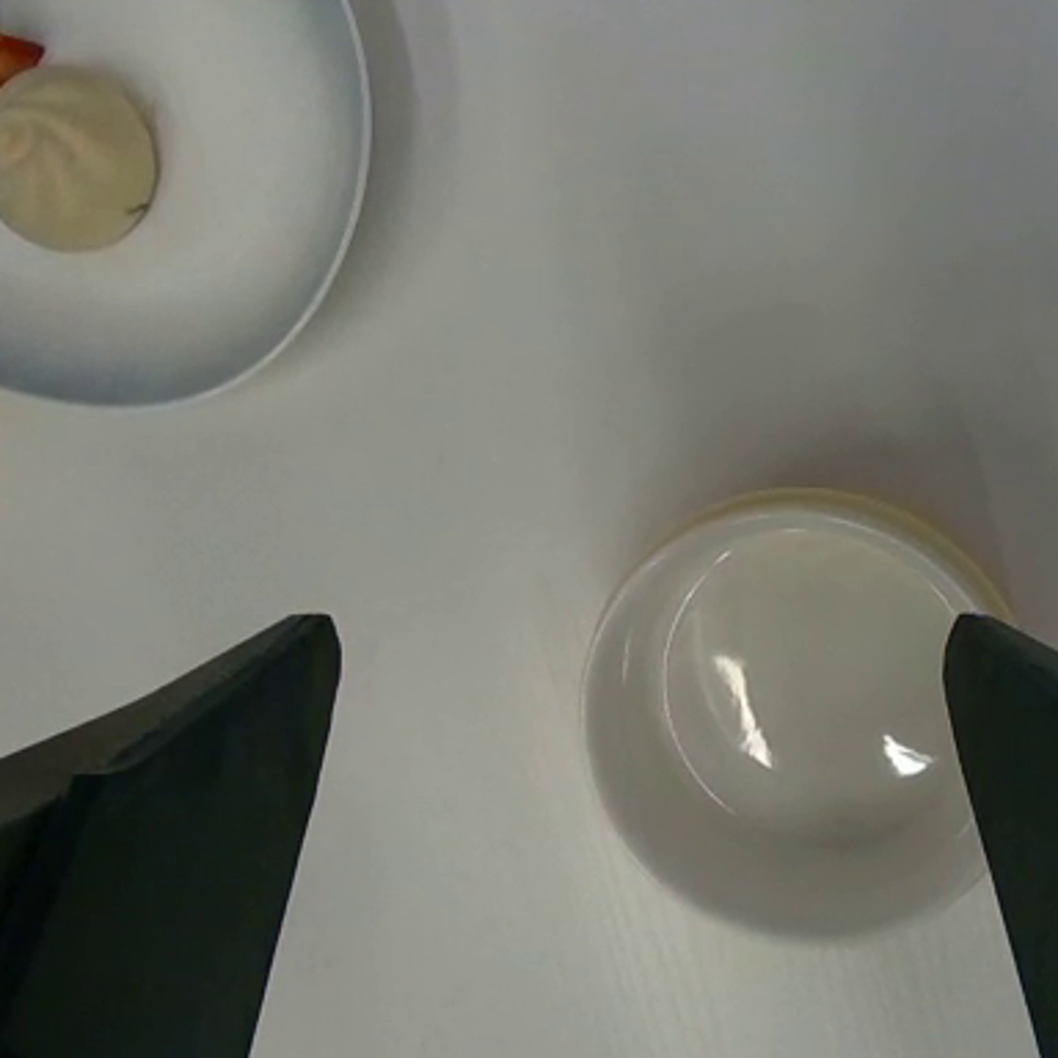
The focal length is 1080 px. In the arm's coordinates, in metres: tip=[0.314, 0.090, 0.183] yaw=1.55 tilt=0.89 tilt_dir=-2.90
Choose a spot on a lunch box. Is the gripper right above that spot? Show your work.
Lunch box: pixel (792, 712)
Spot straight below the gripper: (822, 554)
Offset right in the image ≈ -0.010 m
Offset up in the image ≈ -0.046 m
Image right, in the arm's axes = (cos(yaw), sin(yaw)) = (cos(1.55), sin(1.55)) = (0.021, 1.000)
Image up, in the arm's axes = (-sin(yaw), cos(yaw)) = (-1.000, 0.021)
Move = offset right × image right + offset up × image up = -0.010 × (0.021, 1.000) + (-0.046) × (-1.000, 0.021) = (0.046, -0.011) m
Target = tip + move = (0.314, 0.090) + (0.046, -0.011) = (0.360, 0.079) m
Length of the move = √(0.046² + (-0.011)²) = 0.047 m
Lined up (within 0.02 m)? 0.047 ≥ 0.02, so no
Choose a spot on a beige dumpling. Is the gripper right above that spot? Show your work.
Beige dumpling: pixel (67, 155)
Spot straight below the gripper: (822, 554)
Offset right in the image ≈ -0.232 m
Offset up in the image ≈ 0.125 m
Image right, in the arm's axes = (cos(yaw), sin(yaw)) = (cos(1.55), sin(1.55)) = (0.021, 1.000)
Image up, in the arm's axes = (-sin(yaw), cos(yaw)) = (-1.000, 0.021)
Move = offset right × image right + offset up × image up = -0.232 × (0.021, 1.000) + 0.125 × (-1.000, 0.021) = (-0.130, -0.229) m
Target = tip + move = (0.314, 0.090) + (-0.130, -0.229) = (0.184, -0.139) m
Length of the move = √((-0.130)² + (-0.229)²) = 0.263 m
Lined up (within 0.02 m)? 0.263 ≥ 0.02, so no
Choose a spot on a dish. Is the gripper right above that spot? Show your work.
Dish: pixel (282, 158)
Spot straight below the gripper: (822, 554)
Offset right in the image ≈ -0.173 m
Offset up in the image ≈ 0.126 m
Image right, in the arm's axes = (cos(yaw), sin(yaw)) = (cos(1.55), sin(1.55)) = (0.021, 1.000)
Image up, in the arm's axes = (-sin(yaw), cos(yaw)) = (-1.000, 0.021)
Move = offset right × image right + offset up × image up = -0.173 × (0.021, 1.000) + 0.126 × (-1.000, 0.021) = (-0.130, -0.170) m
Target = tip + move = (0.314, 0.090) + (-0.130, -0.170) = (0.184, -0.080) m
Length of the move = √((-0.130)² + (-0.170)²) = 0.214 m
Lined up (within 0.02 m)? 0.214 ≥ 0.02, so no
